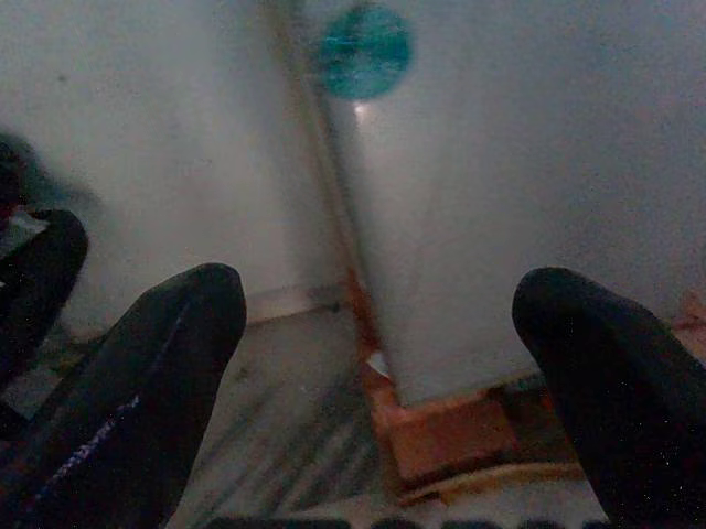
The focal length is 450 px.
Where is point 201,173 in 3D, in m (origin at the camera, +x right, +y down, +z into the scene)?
(-0.315, -0.184, 0.906)

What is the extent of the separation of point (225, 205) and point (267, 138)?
0.174m

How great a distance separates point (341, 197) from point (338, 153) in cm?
4.6

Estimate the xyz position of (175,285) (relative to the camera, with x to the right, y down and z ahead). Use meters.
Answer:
(-0.034, 0.004, 0.083)

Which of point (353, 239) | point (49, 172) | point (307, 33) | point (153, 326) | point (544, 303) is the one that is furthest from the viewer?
point (49, 172)

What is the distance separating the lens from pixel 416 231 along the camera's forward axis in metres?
0.458

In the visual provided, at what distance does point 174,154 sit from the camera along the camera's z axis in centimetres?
87.6

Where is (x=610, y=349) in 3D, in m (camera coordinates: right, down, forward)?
(0.041, 0.014, 0.072)

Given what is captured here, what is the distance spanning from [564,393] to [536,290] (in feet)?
0.074

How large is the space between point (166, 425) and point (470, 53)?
0.373 m

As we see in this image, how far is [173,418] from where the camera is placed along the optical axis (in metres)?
0.069

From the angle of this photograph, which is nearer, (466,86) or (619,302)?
(619,302)

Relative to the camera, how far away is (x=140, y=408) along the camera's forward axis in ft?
0.198

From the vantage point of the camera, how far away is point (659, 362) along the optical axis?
0.214ft

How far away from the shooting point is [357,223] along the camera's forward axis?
0.436m

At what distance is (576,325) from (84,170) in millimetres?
991

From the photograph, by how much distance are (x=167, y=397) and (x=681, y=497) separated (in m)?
0.072

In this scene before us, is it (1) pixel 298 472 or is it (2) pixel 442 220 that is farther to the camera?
(1) pixel 298 472

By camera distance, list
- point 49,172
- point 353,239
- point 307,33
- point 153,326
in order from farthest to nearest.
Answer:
point 49,172 → point 353,239 → point 307,33 → point 153,326

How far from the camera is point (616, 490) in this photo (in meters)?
0.070

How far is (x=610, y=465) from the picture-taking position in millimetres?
71

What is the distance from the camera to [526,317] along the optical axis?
0.329 ft

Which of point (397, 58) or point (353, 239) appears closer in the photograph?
point (397, 58)
